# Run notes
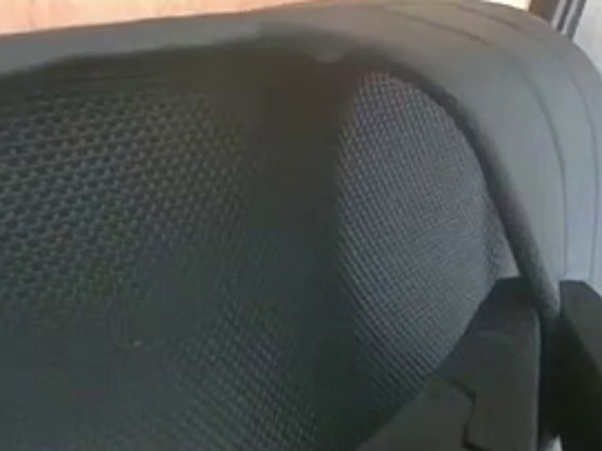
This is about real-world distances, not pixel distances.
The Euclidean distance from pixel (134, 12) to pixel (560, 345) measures 242 mm.
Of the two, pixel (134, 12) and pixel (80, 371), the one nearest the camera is pixel (80, 371).
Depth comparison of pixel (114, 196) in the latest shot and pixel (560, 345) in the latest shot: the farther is pixel (114, 196) in the latest shot.
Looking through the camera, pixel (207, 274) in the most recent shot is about 147 mm away.
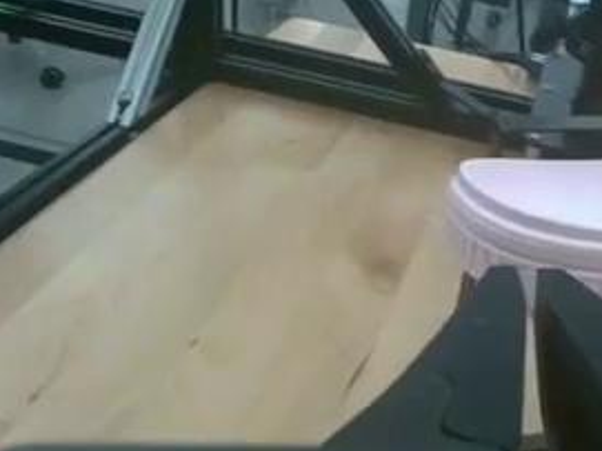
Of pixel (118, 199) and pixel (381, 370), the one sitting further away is pixel (118, 199).
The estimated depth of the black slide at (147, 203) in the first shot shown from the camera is 139 mm.
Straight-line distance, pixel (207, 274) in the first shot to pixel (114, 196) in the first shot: 23 mm.
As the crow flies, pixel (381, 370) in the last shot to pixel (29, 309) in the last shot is 188 mm.
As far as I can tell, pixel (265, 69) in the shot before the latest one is 144 mm from the camera.
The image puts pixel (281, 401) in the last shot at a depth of 369 mm.
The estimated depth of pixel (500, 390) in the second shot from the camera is 69 mm.
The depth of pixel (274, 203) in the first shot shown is 150 mm.
